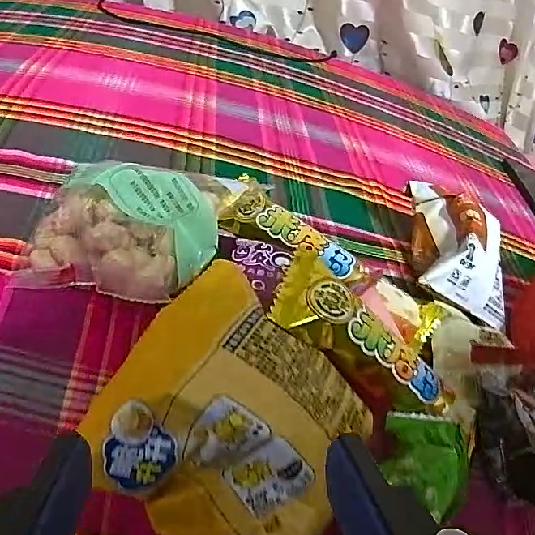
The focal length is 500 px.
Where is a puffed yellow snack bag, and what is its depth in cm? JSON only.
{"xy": [218, 417], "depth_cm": 13.8}
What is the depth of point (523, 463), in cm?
13.5
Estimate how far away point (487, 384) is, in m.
0.213
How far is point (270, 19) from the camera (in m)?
0.630
